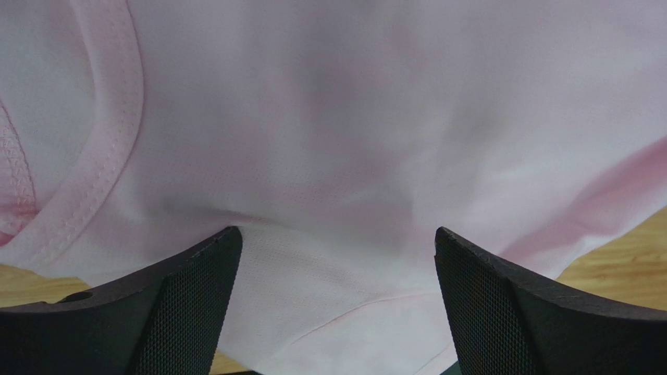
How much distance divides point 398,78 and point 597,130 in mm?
115

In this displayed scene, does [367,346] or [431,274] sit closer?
[431,274]

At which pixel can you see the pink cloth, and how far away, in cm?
(336, 141), 14.2 cm

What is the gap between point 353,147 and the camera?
145mm

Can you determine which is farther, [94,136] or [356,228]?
[356,228]

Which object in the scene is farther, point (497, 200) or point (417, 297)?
point (417, 297)

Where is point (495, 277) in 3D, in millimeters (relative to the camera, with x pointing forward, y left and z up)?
(91, -43, -23)

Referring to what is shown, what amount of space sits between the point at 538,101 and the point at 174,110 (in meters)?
0.15

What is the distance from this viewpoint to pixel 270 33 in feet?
0.38

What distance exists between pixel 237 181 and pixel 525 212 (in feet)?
0.52

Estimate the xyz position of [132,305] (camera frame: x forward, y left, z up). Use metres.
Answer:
(0.072, 0.044, -0.024)

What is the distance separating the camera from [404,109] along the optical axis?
0.14 m

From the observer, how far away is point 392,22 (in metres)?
0.12

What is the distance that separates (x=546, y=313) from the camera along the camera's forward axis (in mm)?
69

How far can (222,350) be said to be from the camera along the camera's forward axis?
0.19 m

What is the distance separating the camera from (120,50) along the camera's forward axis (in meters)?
0.11

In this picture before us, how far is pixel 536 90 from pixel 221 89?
13.6 cm

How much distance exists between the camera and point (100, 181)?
0.13 m
